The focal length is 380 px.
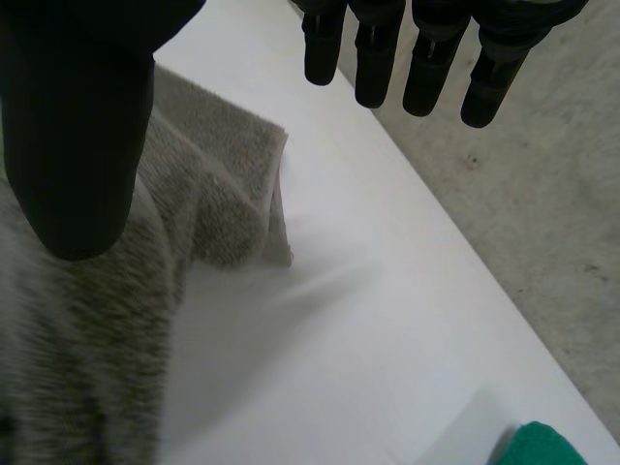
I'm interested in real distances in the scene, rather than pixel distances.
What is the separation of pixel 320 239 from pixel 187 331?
0.154 metres

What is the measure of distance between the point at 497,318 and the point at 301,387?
1.107 ft

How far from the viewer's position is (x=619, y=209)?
0.452 meters

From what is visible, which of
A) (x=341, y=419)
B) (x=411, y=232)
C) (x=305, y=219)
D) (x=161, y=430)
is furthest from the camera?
(x=411, y=232)

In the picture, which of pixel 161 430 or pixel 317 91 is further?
pixel 317 91

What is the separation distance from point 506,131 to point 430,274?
241 mm

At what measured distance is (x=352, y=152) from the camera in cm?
48.5

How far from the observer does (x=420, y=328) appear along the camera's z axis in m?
0.358

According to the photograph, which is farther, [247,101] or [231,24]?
[231,24]

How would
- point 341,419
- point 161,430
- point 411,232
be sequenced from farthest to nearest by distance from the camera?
1. point 411,232
2. point 341,419
3. point 161,430

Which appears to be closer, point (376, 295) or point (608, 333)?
point (376, 295)

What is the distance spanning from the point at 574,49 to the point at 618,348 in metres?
0.372

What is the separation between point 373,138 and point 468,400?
0.368 metres

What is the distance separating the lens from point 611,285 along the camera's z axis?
1.536 feet

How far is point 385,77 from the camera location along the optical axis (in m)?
0.138

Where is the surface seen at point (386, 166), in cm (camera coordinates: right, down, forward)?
(11.0, -8.8, 53.1)

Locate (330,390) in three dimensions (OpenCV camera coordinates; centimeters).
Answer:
(1.6, 10.8, 25.4)

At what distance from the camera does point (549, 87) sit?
0.475 m

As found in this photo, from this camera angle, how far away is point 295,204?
1.139 feet

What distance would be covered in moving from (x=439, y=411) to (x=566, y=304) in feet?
1.019

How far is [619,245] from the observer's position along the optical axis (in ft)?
1.501

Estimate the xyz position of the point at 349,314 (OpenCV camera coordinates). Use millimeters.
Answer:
(34, 68, 308)

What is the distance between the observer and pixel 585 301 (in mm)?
488
